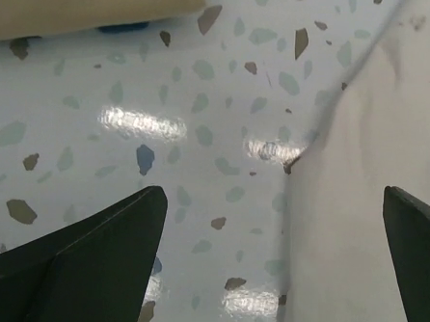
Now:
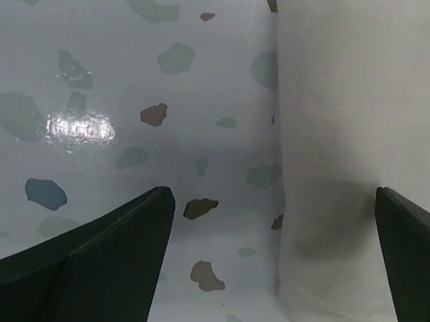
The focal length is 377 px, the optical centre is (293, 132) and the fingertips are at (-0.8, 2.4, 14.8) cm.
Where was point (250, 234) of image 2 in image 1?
[264, 307]
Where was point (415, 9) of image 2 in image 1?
[362, 177]
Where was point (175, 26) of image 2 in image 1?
[237, 177]
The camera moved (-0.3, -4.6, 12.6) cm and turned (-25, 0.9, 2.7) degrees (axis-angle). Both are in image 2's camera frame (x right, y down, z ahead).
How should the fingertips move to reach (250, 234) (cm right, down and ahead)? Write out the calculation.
In image 1: (264, 307)
Lens distortion: small
Corrected for the turn = (264, 307) rotated by (25, -0.9, -2.7) degrees = (265, 133)
Shift in y = 133 - 234 = -101 px
Pixels from centre = 133 - 132 = 1 px
Depth = (focal length * move down - pixels from centre * move ahead) / shift = (377 * (-4.6) - 1 * 12.6) / (-101) = (-1734.2 - 12.6) / (-101) = -1746.8 / (-101) = 17.3 cm
Right of the camera = (x - centre x) * depth / focal length = (250 - 293) * 17.3 / 377 = -2.0 cm
Down from the camera = (y - centre y) * depth / focal length = (234 - 132) * 17.3 / 377 = 4.7 cm
Offset = (right, down, depth) - fingertips = (-2.0, 4.7, 17.3) - (-0.8, 2.4, 14.8) = (-1.2, 2.3, 2.5) cm
Would closing now pinch that exact spot? no
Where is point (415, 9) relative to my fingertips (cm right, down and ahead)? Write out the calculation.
In image 1: (362, 177)
Lens distortion: small
Corrected for the turn = (362, 177) rotated by (25, -0.9, -2.7) degrees = (357, 5)
Shift in x = 357 - 415 = -58 px
Pixels from centre = 357 - 293 = 64 px
Depth = (focal length * move right - pixels from centre * move ahead) / shift = (377 * (-0.3) - 64 * 12.6) / (-58) = (-113.1 - 806.4) / (-58) = -919.5 / (-58) = 15.9 cm
Right of the camera = (x - centre x) * depth / focal length = (415 - 293) * 15.9 / 377 = 5.1 cm
Down from the camera = (y - centre y) * depth / focal length = (9 - 132) * 15.9 / 377 = -5.2 cm
Offset = (right, down, depth) - fingertips = (5.1, -5.2, 15.9) - (-0.8, 2.4, 14.8) = (5.9, -7.6, 1.1) cm
Would closing now pinch that exact spot? no
